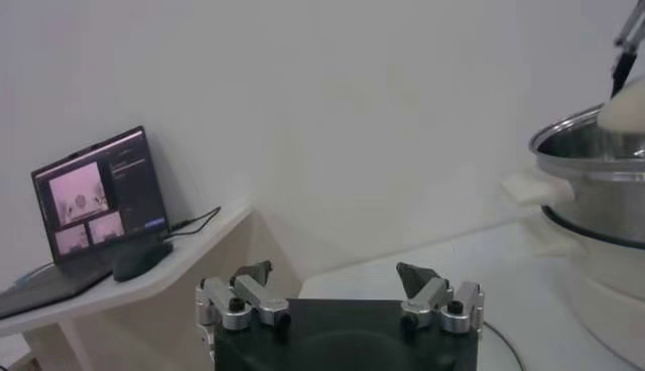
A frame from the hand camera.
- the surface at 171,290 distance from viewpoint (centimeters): 85.1
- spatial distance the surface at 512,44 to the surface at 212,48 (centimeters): 58.7
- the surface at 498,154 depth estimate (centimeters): 64.6
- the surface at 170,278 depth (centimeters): 47.0
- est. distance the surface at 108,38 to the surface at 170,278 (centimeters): 58.9
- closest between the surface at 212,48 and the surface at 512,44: surface at 512,44
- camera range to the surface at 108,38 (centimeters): 73.0
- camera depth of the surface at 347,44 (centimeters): 64.6
